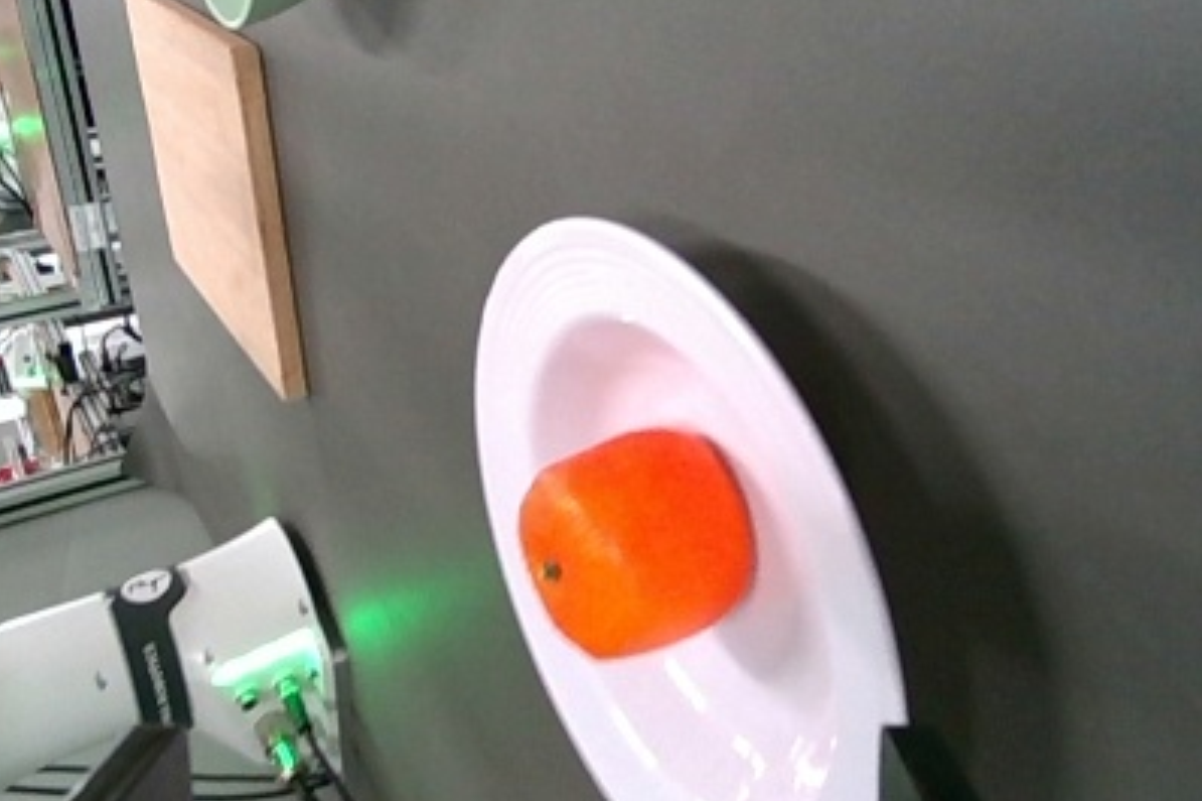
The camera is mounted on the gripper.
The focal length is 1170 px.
**How much is the width of the orange in millimeters?**
66 millimeters

**Of the orange and the cutting board, which has the smaller depth?**
The orange

